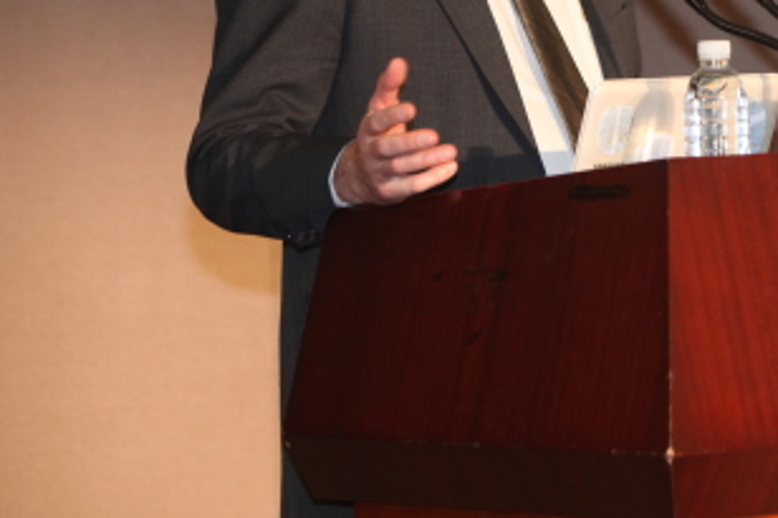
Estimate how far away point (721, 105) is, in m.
5.960
